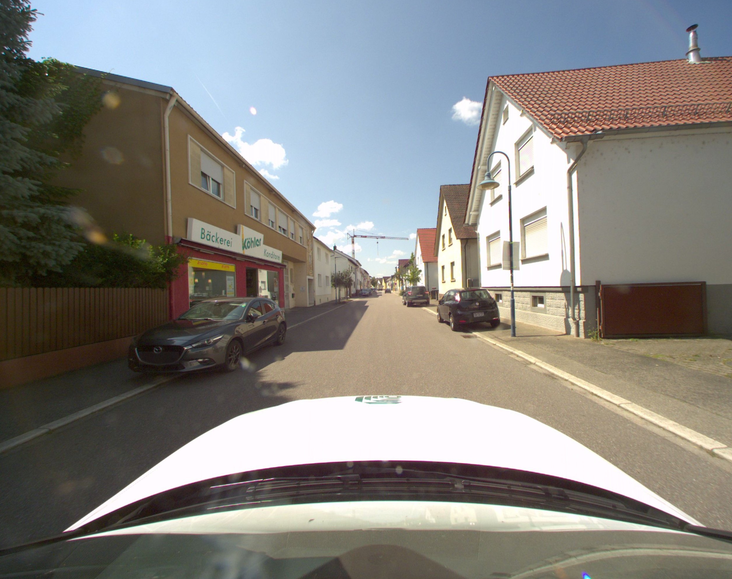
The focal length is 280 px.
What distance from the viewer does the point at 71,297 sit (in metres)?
6.00

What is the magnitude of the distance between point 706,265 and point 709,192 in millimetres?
1817

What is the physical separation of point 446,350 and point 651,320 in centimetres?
525

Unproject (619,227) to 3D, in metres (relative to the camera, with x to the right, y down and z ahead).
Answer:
(6.54, -1.59, 7.12)

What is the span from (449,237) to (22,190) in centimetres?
2196

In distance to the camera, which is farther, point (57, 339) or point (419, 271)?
point (419, 271)

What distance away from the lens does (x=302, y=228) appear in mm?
24601

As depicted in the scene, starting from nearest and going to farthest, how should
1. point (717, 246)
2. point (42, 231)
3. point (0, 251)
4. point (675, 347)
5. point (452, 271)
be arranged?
point (0, 251)
point (42, 231)
point (675, 347)
point (717, 246)
point (452, 271)

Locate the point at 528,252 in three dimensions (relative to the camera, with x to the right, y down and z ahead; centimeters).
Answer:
(591, -134, 1015)

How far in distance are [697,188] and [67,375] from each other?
1481 cm

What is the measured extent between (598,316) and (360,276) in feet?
208

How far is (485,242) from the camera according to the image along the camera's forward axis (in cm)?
1403

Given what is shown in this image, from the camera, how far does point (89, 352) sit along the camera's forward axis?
6.33 metres

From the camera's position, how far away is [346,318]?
14.9 metres

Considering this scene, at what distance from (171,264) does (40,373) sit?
3.35 meters

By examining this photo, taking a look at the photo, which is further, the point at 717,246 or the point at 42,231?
the point at 717,246

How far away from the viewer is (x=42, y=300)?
549cm

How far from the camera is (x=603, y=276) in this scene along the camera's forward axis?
7.17 metres

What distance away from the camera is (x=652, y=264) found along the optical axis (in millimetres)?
7049

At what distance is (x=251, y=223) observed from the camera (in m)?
14.6

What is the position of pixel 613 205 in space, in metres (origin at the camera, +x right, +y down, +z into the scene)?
(6.38, -2.14, 7.12)

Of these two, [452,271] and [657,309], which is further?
[452,271]

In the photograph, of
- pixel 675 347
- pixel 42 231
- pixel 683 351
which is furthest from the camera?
pixel 675 347
